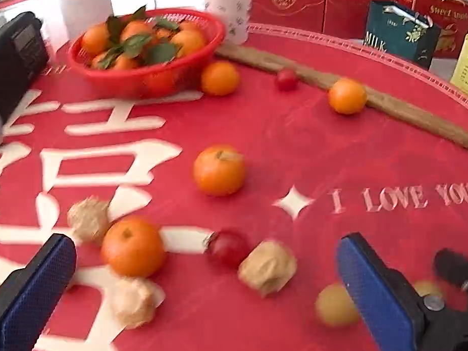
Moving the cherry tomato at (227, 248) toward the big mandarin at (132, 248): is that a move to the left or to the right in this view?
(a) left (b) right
a

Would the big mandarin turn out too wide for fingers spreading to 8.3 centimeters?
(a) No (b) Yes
a

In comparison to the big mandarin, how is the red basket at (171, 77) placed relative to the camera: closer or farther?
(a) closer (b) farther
b

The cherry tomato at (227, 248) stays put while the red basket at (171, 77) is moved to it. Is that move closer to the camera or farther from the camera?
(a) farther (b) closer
b

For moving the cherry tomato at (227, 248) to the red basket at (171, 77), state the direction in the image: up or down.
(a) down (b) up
b

